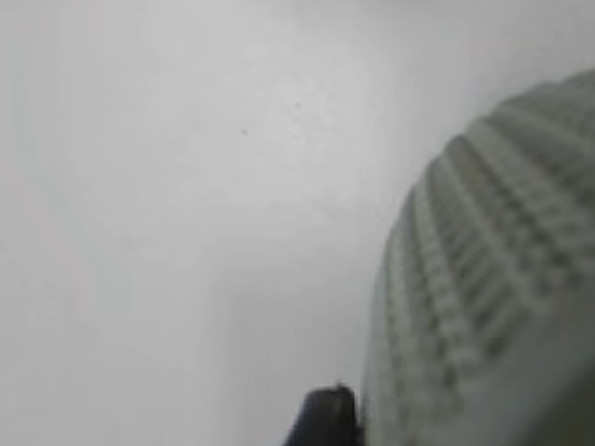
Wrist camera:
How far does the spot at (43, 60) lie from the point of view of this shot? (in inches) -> ~8.2 in
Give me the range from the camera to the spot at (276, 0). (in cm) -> ~19.6 cm
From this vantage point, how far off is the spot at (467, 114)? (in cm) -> ~19.2 cm
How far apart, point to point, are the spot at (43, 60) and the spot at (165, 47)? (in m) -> ~0.028 m
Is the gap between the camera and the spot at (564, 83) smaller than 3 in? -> no
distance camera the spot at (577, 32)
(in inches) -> ~7.3 in
